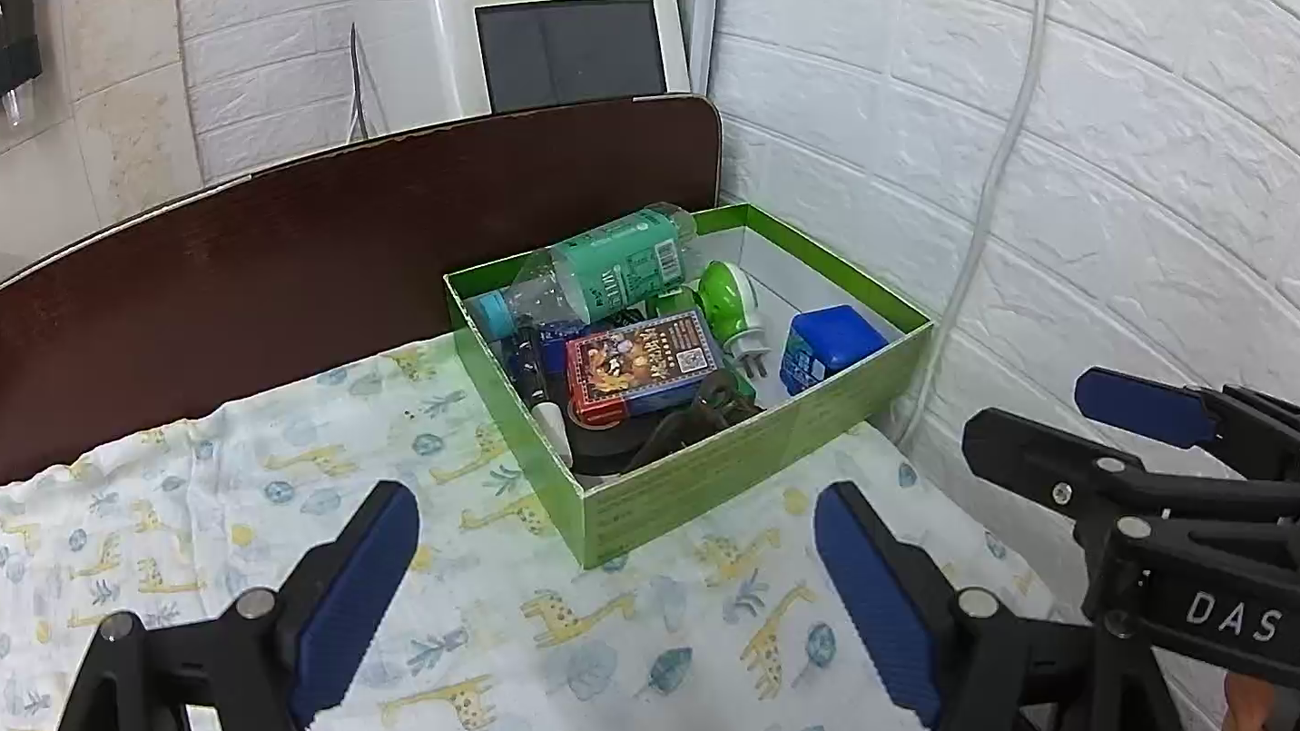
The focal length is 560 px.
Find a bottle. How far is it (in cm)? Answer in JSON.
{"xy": [622, 262], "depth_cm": 35.1}
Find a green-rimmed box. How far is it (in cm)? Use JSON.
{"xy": [602, 520], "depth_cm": 24.2}
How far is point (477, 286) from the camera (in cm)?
37.4
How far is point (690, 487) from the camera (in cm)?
26.6
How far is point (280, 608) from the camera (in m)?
0.07
